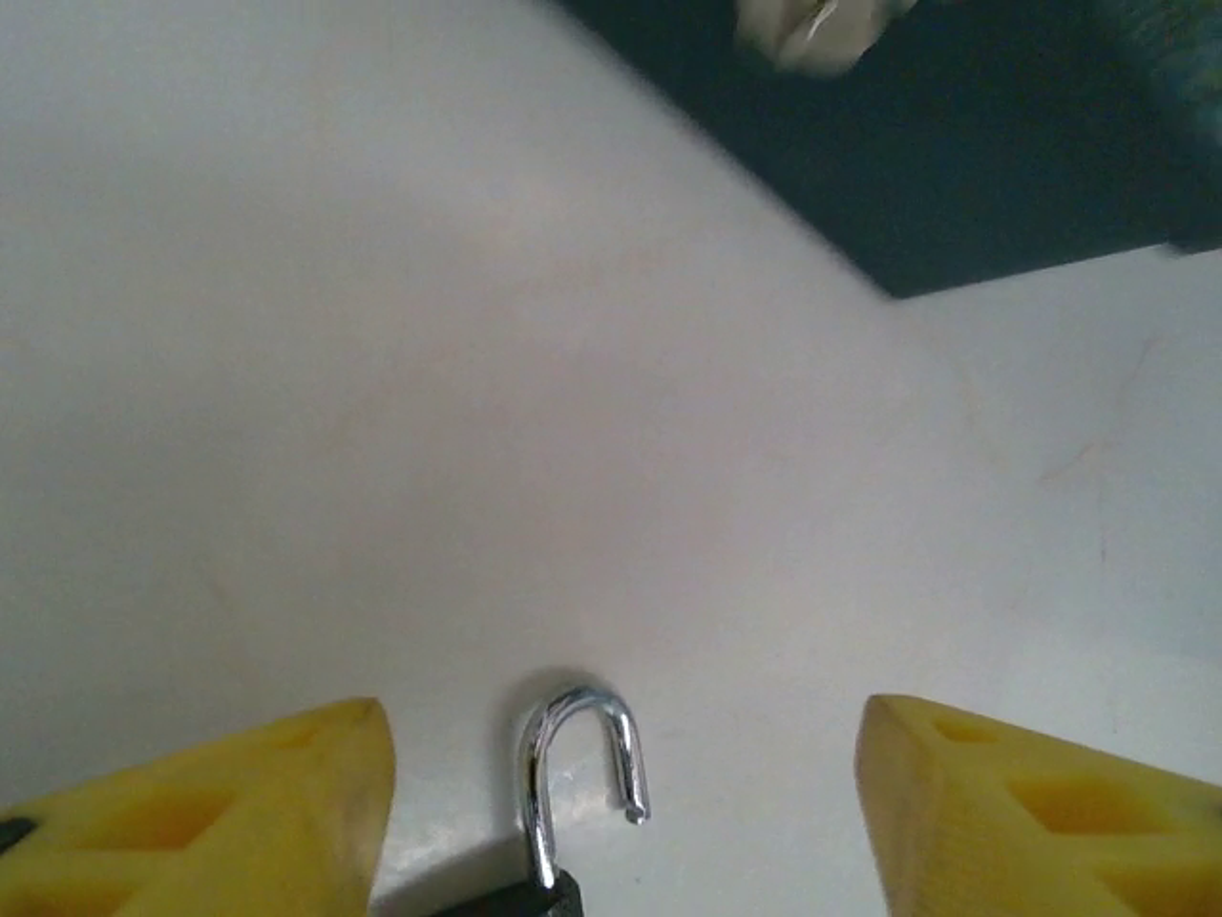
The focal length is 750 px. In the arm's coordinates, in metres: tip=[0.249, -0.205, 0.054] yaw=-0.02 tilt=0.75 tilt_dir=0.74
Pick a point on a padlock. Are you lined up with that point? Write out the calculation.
Padlock: pixel (548, 893)
Spot straight below the gripper: (491, 673)
Gap right in the image ≈ 0.009 m
Gap up in the image ≈ -0.039 m
Image right, in the arm's axes = (cos(yaw), sin(yaw)) = (cos(-0.02), sin(-0.02)) = (1.000, -0.020)
Image up, in the arm's axes = (-sin(yaw), cos(yaw)) = (0.020, 1.000)
Move = gap right × image right + gap up × image up = 0.009 × (1.000, -0.020) + (-0.039) × (0.020, 1.000) = (0.008, -0.039) m
Target = tip + move = (0.249, -0.205) + (0.008, -0.039) = (0.257, -0.244) m
Length of the move = √(0.008² + (-0.039)²) = 0.040 m
Lined up (within 0.02 m)? 0.040 ≥ 0.02, so no
